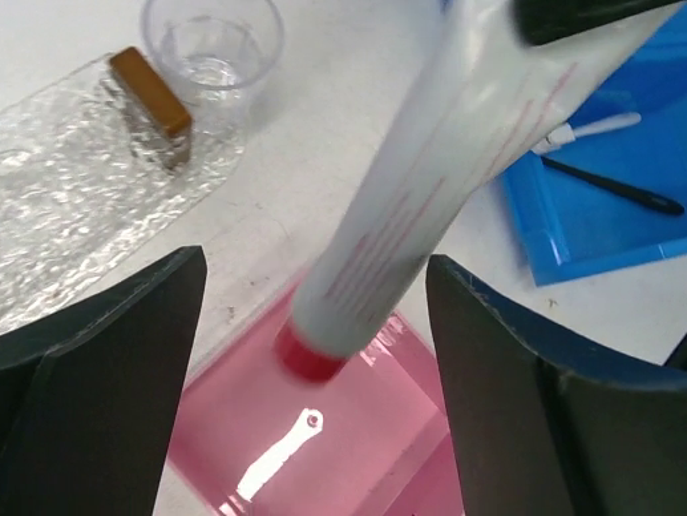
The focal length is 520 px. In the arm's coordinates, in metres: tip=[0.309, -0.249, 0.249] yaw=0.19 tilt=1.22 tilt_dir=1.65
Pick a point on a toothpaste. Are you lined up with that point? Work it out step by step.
Toothpaste: pixel (413, 197)
Going straight down, the gripper lands at: (300, 273)
Error right in the picture ~ 0.022 m
Error up in the picture ~ 0.015 m
Picture right, in the arm's axes = (cos(yaw), sin(yaw)) = (cos(0.19), sin(0.19)) = (0.982, 0.189)
Picture up, in the arm's axes = (-sin(yaw), cos(yaw)) = (-0.189, 0.982)
Move = error right * picture right + error up * picture up = 0.022 * (0.982, 0.189) + 0.015 * (-0.189, 0.982) = (0.019, 0.019) m
Goal = tip + move = (0.309, -0.249) + (0.019, 0.019) = (0.328, -0.230) m
Length of the move = sqrt(0.019**2 + 0.019**2) = 0.027 m
Lined up (within 0.02 m)? 0.027 >= 0.02, so no
